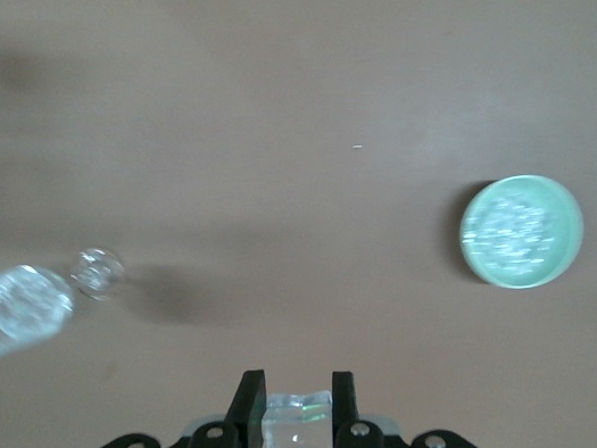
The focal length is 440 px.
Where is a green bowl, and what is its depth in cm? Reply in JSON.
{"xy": [522, 226], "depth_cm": 54.8}
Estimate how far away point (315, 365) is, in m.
0.598
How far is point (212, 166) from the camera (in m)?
0.565
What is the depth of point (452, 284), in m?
0.580
